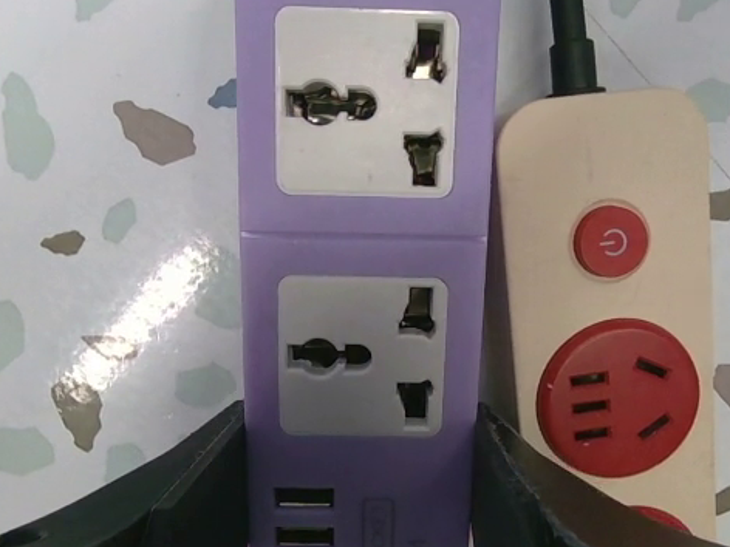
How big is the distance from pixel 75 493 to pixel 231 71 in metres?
0.117

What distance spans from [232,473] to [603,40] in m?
0.133

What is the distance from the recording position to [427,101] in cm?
11.5

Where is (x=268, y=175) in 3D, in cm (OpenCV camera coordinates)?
(-1.8, -1.8, 11.7)

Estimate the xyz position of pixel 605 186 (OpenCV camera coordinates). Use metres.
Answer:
(0.050, -0.018, 0.125)

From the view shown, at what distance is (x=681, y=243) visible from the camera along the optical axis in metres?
0.126

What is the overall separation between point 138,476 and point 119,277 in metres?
0.072

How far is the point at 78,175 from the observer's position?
15.2cm

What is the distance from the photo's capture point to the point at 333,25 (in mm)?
113

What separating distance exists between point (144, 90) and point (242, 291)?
0.062 metres

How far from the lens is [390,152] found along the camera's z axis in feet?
0.382

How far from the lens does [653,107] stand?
12.3cm

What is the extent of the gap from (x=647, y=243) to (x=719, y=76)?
0.060m

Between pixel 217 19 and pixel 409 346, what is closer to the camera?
pixel 409 346

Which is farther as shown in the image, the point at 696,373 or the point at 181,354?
the point at 181,354

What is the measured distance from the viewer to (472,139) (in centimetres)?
11.6

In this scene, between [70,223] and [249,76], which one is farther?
[70,223]

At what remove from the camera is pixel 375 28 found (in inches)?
4.43

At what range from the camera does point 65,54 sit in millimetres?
149

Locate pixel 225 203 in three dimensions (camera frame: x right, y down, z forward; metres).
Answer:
(-0.035, -0.017, 0.153)

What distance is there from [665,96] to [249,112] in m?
0.084
